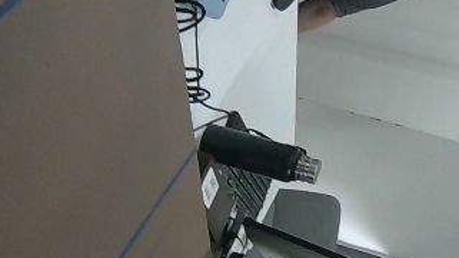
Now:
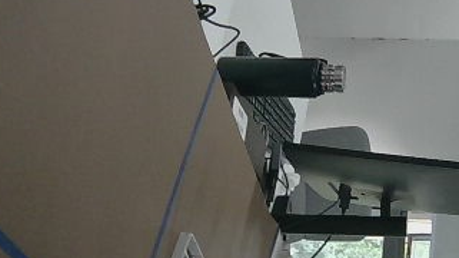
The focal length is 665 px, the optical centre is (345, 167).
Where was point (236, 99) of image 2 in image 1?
[211, 169]
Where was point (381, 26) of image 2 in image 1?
[380, 107]
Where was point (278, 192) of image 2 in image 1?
[234, 250]
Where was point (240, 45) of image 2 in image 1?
[232, 114]
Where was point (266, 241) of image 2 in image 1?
out of view
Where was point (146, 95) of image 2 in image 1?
[113, 169]
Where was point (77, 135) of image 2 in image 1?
[36, 203]
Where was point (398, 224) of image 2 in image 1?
out of view
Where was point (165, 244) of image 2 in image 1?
out of view
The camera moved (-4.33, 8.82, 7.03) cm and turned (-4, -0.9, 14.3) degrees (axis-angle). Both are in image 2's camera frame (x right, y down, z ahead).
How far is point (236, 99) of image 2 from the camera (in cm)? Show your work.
Same point in image 1: (211, 169)
Lens distortion: small
With the camera's turn undone = (211, 169) rotated by (4, 0.9, -14.3) degrees = (221, 155)
Parallax in y = 155 - 99 = 56 px
Pixels from centre = 155 - 167 = -12 px
Depth = (focal length * move down - pixels from centre * move ahead) / parallax = (665 * 8.82 - (-12) * 7.03) / 56 = (5865.3 - (-84.36)) / 56 = 5949.66 / 56 = 106.2 cm
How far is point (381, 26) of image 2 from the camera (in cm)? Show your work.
Same point in image 1: (380, 107)
Lens distortion: small
With the camera's turn undone = (380, 107) rotated by (4, 0.9, -14.3) degrees = (369, 52)
Parallax in y = 52 - 26 = 26 px
Pixels from centre = 52 - 167 = -115 px
Depth = (focal length * move down - pixels from centre * move ahead) / parallax = (665 * 8.82 - (-115) * 7.03) / 26 = (5865.3 - (-808.45)) / 26 = 6673.75 / 26 = 256.7 cm
